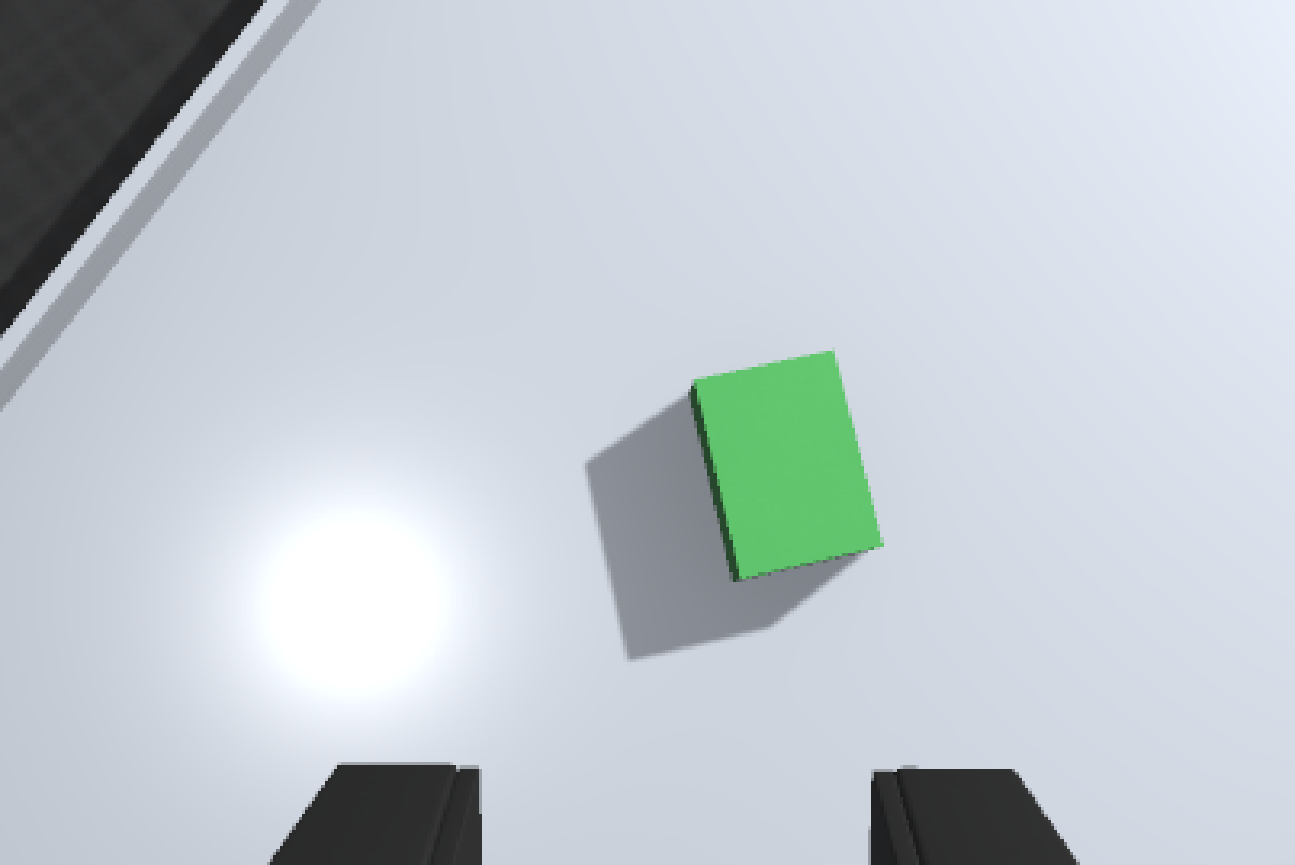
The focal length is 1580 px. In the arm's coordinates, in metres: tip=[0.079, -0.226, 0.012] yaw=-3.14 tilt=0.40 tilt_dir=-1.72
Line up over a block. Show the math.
Block: at (785, 464)
Going straight down, the gripper lands at: (630, 760)
Offset right in the picture: about 0.018 m
Offset up in the picture: about 0.036 m
Picture right, in the arm's axes = (cos(yaw), sin(yaw)) = (cos(-3.14), sin(-3.14)) = (-1.000, -0.002)
Picture up, in the arm's axes = (-sin(yaw), cos(yaw)) = (0.002, -1.000)
Move = offset right * picture right + offset up * picture up = 0.018 * (-1.000, -0.002) + 0.036 * (0.002, -1.000) = (-0.018, -0.036) m
Goal = tip + move = (0.079, -0.226) + (-0.018, -0.036) = (0.061, -0.262) m
Distance to move = sqrt((-0.018)^2 + (-0.036)^2) = 0.040 m
Lined up already (within 0.02 m)? 0.040 >= 0.02, so no
